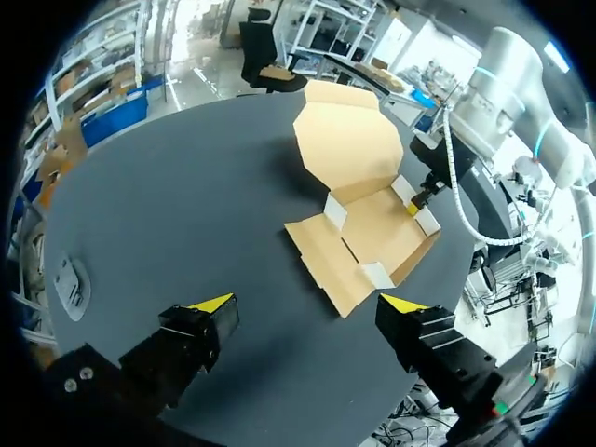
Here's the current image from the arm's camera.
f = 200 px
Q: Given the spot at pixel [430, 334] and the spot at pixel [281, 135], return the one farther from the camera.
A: the spot at pixel [281, 135]
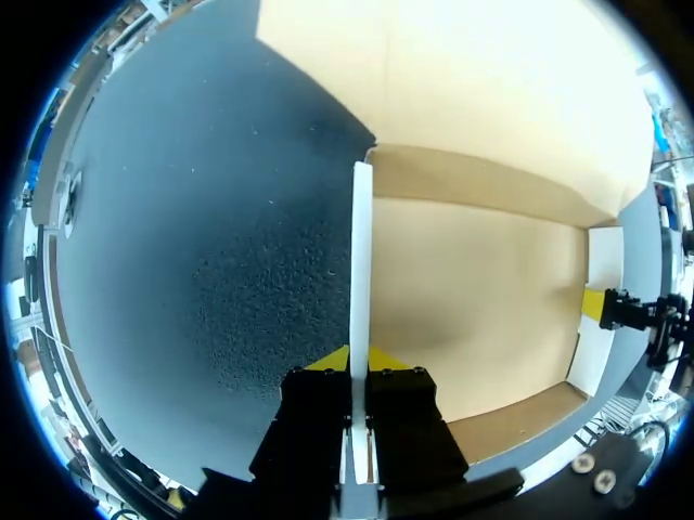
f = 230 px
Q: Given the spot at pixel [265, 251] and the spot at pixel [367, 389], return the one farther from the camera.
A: the spot at pixel [265, 251]
